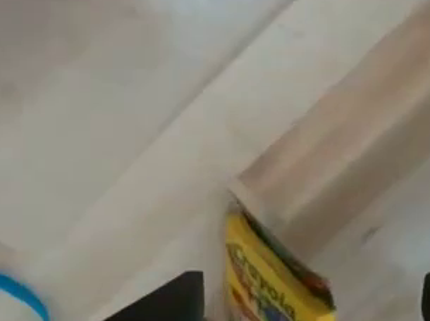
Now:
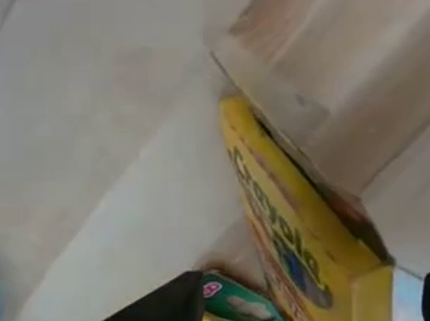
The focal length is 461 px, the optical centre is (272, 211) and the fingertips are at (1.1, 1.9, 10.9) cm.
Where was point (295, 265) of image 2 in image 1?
[273, 314]
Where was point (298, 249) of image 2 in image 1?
[280, 304]
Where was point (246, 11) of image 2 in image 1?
[248, 169]
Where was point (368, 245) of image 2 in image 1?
[323, 300]
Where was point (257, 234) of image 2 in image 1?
[237, 296]
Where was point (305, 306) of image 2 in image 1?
out of view
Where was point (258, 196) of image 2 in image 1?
[251, 272]
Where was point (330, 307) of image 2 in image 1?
out of view
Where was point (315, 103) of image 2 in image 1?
[277, 216]
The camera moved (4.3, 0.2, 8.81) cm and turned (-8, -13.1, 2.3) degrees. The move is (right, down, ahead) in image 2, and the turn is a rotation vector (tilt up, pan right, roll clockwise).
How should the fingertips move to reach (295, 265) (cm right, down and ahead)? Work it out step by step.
Same point in image 1: (273, 314)
Lens distortion: small
With the camera's turn undone = (273, 314) rotated by (8, 13.1, -2.3) degrees = (382, 247)
Parallax in x = 382 - 295 = 87 px
Pixels from centre = 382 - 272 = 110 px
Depth = (focal length * move right - pixels from centre * move ahead) / parallax = (461 * 4.3 - 110 * 8.81) / 87 = (1982.3 - 969.1) / 87 = 1013.2 / 87 = 11.6 cm
Right of the camera = (x - centre x) * depth / focal length = (295 - 272) * 11.6 / 461 = 0.6 cm
Down from the camera = (y - centre y) * depth / focal length = (265 - 211) * 11.6 / 461 = 1.4 cm
Offset = (right, down, depth) - fingertips = (0.6, 1.4, 11.6) - (1.1, 1.9, 10.9) = (-0.5, -0.5, 0.7) cm
Between the fingers? maybe
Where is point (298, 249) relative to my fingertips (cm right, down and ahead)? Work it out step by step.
Same point in image 1: (280, 304)
Lens distortion: small
With the camera's turn undone = (280, 304) rotated by (8, 13.1, -2.3) degrees = (389, 237)
Parallax in x = 389 - 298 = 91 px
Pixels from centre = 389 - 272 = 117 px
Depth = (focal length * move right - pixels from centre * move ahead) / parallax = (461 * 4.3 - 117 * 8.81) / 91 = (1982.3 - 1030.77) / 91 = 951.53 / 91 = 10.5 cm
Right of the camera = (x - centre x) * depth / focal length = (298 - 272) * 10.5 / 461 = 0.6 cm
Down from the camera = (y - centre y) * depth / focal length = (249 - 211) * 10.5 / 461 = 0.9 cm
Offset = (right, down, depth) - fingertips = (0.6, 0.9, 10.5) - (1.1, 1.9, 10.9) = (-0.5, -1.0, -0.4) cm
Between the fingers? maybe
